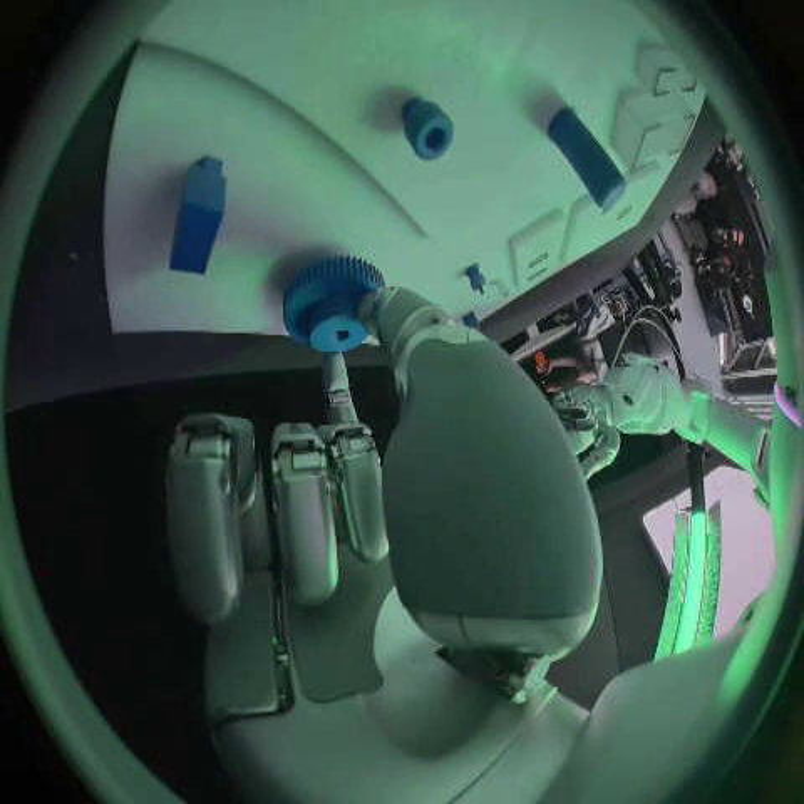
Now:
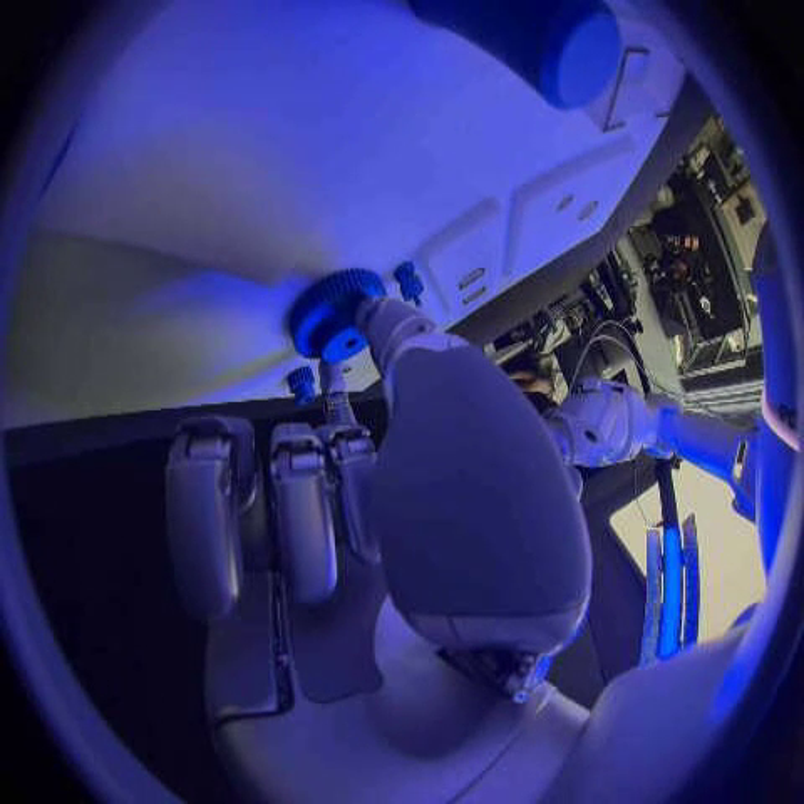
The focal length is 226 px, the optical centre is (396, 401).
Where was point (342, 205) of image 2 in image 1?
[483, 210]
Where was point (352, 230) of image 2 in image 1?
[481, 224]
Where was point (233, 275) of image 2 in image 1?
[412, 239]
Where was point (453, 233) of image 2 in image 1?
[532, 230]
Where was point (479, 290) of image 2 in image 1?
[542, 269]
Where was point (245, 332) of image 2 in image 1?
[394, 281]
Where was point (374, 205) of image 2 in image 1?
[497, 211]
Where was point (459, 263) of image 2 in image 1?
[533, 250]
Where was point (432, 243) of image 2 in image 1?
[519, 236]
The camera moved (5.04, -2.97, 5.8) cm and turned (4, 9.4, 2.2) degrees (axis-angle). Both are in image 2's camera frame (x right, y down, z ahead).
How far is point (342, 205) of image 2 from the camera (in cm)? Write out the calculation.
In image 1: (483, 210)
Lens distortion: too large to triangulate
Depth by eye ~ 7.0 cm
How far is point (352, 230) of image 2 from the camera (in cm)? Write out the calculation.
In image 1: (481, 224)
Lens distortion: too large to triangulate
Depth by eye ~ 8.4 cm
